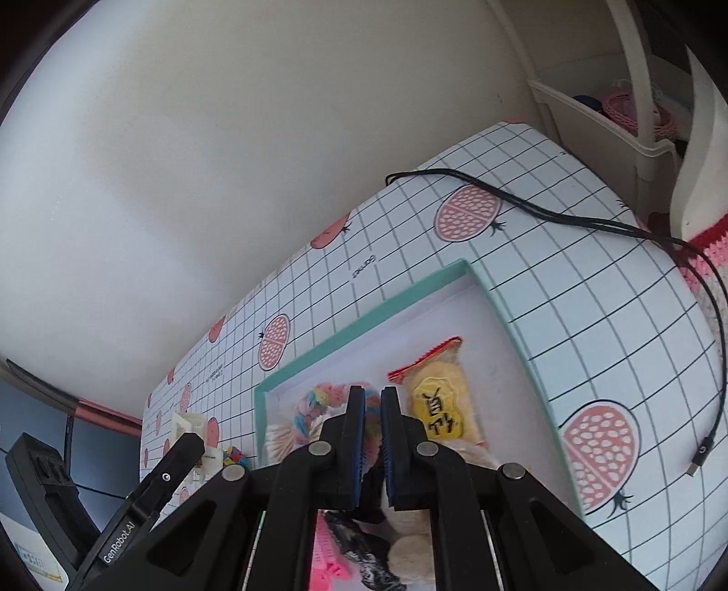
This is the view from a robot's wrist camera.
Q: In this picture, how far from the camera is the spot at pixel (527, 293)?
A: 16.9 centimeters, roughly.
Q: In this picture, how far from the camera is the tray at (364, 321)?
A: 21.3 centimeters, roughly.
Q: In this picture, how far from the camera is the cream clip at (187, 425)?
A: 16.3 centimeters, roughly.
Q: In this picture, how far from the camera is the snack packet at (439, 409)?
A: 14.8 centimeters, roughly.
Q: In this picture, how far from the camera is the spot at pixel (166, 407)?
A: 55.3 centimeters, roughly.
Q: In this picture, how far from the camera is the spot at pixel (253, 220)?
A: 40.0 centimeters, roughly.
